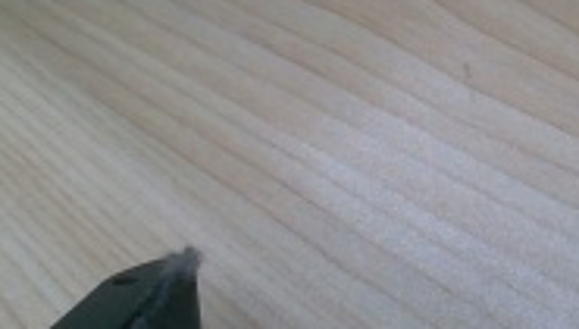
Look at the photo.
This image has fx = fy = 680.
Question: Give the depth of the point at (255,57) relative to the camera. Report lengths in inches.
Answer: 5.6 in, roughly.

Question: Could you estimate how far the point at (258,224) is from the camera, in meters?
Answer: About 0.120 m from the camera.

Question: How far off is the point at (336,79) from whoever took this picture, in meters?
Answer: The camera is 0.137 m from the point at (336,79).

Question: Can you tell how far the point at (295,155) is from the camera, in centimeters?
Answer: I'd say 12.8 cm.

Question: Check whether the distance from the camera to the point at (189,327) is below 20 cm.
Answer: Yep

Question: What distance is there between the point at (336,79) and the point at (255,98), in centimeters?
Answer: approx 1.6 cm

